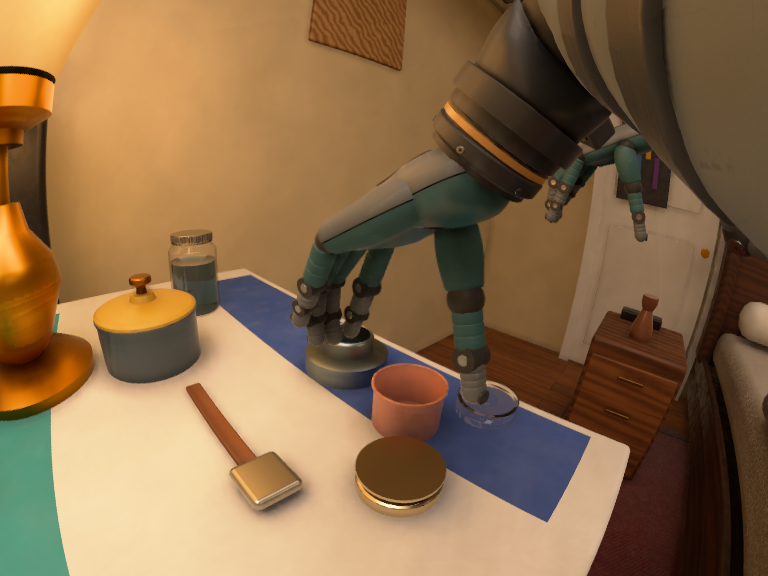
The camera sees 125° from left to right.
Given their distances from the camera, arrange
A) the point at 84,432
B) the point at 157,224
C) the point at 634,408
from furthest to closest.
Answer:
1. the point at 634,408
2. the point at 157,224
3. the point at 84,432

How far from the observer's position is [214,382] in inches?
16.89

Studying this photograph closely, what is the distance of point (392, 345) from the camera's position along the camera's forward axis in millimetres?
584

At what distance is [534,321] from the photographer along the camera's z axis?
253.6cm

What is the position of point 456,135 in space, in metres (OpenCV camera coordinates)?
(0.029, -0.061, 0.130)

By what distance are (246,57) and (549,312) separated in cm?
246.9

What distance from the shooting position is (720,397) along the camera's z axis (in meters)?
1.26

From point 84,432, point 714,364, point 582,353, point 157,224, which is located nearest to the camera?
point 84,432

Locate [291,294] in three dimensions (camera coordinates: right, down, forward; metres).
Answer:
(-0.212, 0.015, 0.786)

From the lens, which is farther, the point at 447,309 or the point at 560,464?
the point at 447,309

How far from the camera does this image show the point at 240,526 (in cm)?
23.1

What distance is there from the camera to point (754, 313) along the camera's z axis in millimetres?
1116

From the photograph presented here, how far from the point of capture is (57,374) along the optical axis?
0.32 metres

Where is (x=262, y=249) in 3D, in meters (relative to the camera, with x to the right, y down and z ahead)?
(-0.479, -0.152, 1.326)

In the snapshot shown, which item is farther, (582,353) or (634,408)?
(582,353)

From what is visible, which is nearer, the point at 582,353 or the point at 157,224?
the point at 157,224

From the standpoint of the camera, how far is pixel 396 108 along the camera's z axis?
1631mm

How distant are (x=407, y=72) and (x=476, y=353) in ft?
6.04

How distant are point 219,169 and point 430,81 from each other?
1.31 m

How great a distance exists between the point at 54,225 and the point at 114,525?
101.3 centimetres

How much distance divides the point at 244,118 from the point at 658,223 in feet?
7.56

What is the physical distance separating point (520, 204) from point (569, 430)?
7.740 ft

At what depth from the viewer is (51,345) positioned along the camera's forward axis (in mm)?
362
